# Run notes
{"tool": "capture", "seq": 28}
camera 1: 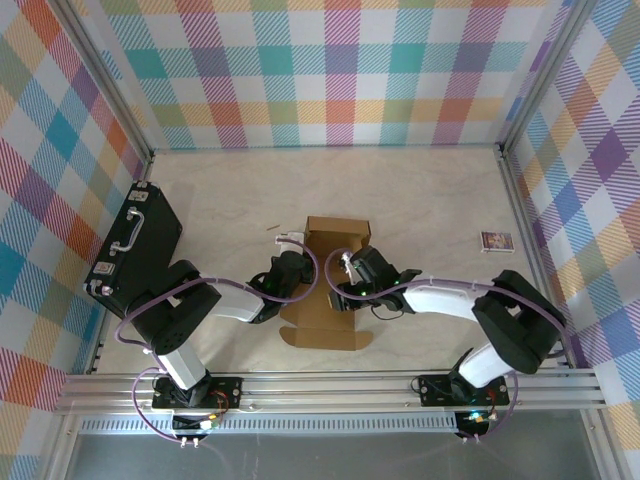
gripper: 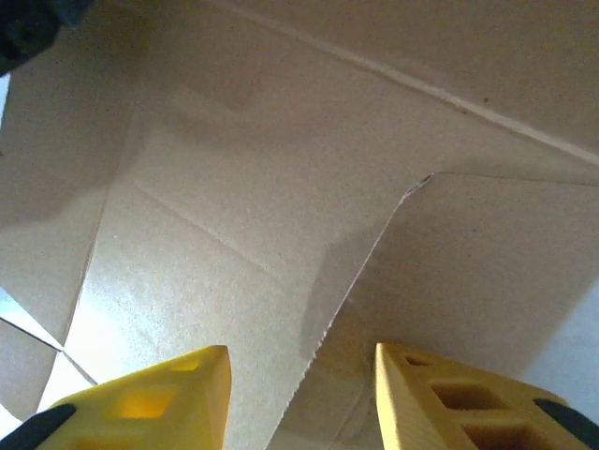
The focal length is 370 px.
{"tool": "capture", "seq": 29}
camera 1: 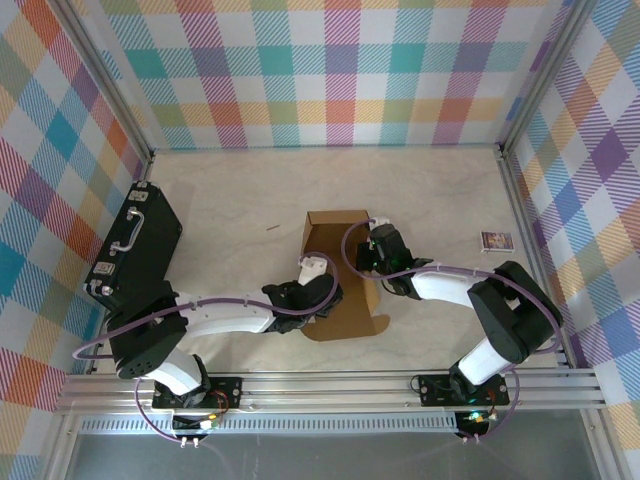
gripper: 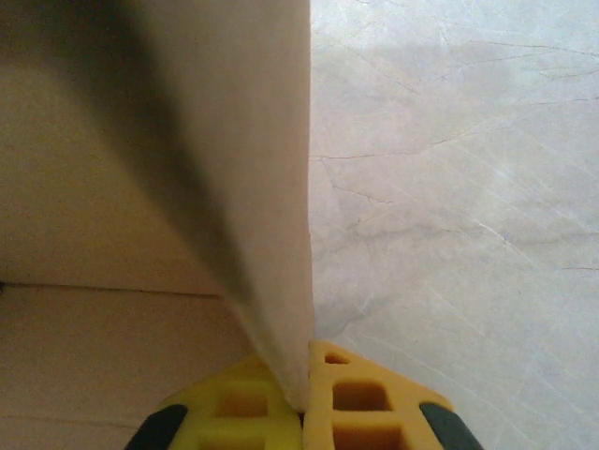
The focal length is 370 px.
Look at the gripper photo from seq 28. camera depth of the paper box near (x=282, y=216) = 4.0 inches.
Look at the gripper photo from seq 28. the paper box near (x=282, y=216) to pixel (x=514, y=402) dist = 2.6 inches.
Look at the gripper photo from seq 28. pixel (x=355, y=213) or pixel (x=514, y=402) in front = Pixel (x=514, y=402).
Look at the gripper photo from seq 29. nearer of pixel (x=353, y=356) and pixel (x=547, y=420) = Pixel (x=353, y=356).
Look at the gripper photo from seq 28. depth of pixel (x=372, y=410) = 3.8 inches.
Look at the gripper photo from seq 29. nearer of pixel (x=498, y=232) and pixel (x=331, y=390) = Pixel (x=331, y=390).
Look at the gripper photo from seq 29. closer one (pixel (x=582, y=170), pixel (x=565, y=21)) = Pixel (x=582, y=170).
